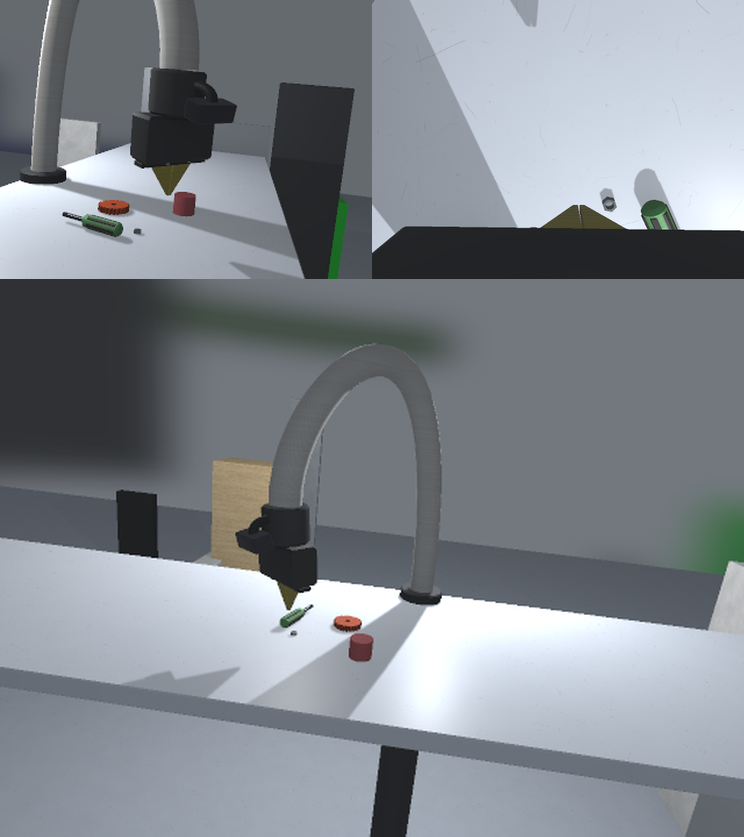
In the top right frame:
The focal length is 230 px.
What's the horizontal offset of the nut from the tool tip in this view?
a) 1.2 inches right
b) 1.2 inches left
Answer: a)
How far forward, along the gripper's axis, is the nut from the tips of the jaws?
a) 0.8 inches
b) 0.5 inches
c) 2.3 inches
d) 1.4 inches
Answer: c)
